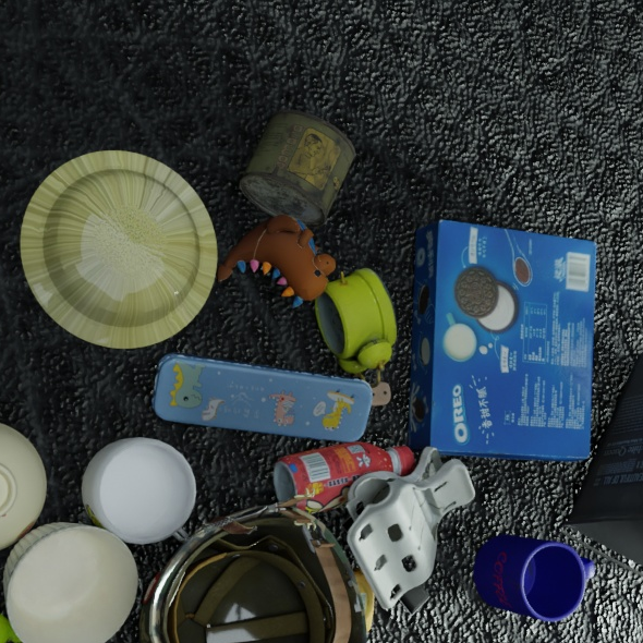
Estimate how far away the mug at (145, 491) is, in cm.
89.7
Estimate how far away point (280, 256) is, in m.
0.917
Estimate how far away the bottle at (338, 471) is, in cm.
97.4
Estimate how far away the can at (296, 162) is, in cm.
95.1
